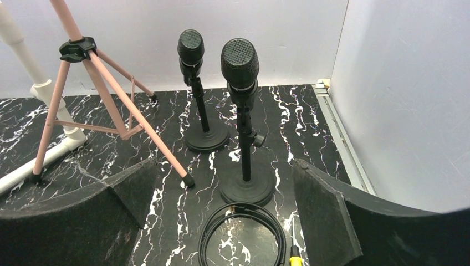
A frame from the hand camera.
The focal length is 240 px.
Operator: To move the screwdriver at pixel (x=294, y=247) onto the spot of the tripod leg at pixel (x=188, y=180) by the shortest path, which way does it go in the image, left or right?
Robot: Left
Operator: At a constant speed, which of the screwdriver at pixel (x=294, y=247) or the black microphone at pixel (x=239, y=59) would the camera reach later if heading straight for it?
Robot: The screwdriver
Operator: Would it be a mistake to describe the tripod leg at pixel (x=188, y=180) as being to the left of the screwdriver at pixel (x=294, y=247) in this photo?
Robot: No
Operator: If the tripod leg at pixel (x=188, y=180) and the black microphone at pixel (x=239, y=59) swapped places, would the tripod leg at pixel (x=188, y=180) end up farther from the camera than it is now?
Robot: No
